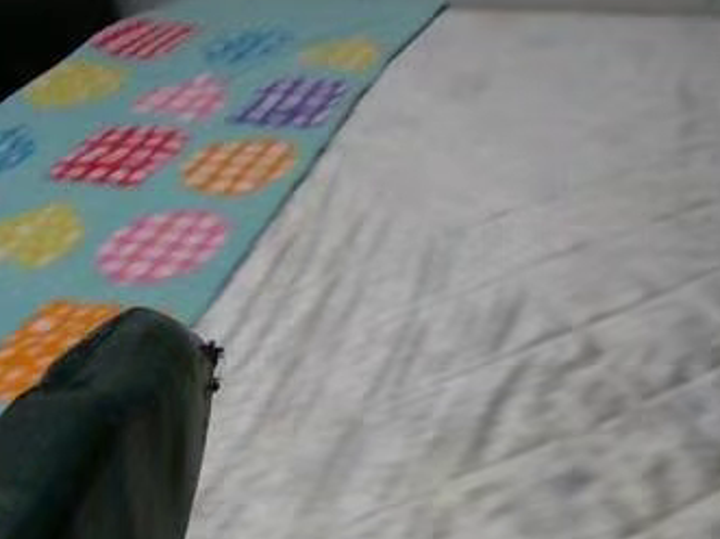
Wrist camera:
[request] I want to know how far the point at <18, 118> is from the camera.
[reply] 124.4 cm
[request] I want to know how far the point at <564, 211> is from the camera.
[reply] 90.1 cm
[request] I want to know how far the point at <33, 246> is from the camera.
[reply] 96.5 cm
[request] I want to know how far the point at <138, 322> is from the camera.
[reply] 9.6 cm
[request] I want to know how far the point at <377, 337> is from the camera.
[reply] 75.9 cm
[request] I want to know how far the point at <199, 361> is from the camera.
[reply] 10.1 cm
